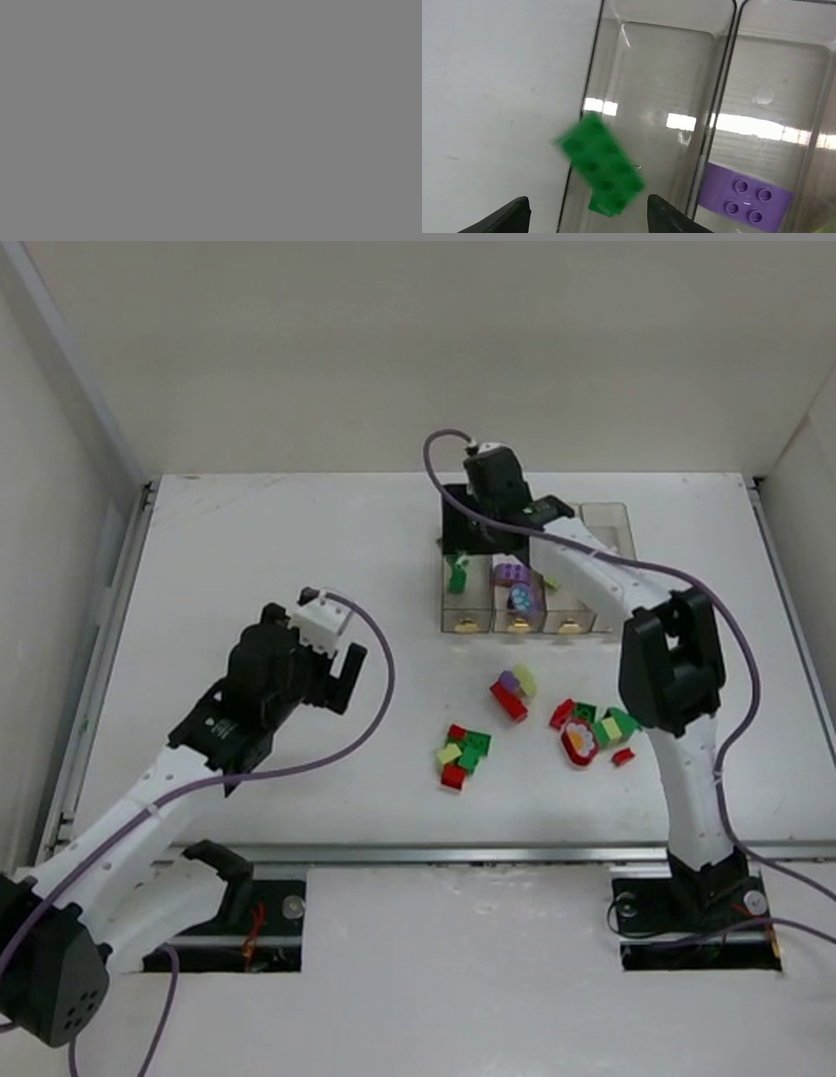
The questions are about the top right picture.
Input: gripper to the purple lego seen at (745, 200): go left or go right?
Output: Right.
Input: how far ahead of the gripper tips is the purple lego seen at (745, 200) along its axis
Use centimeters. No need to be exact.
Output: 3 centimetres.
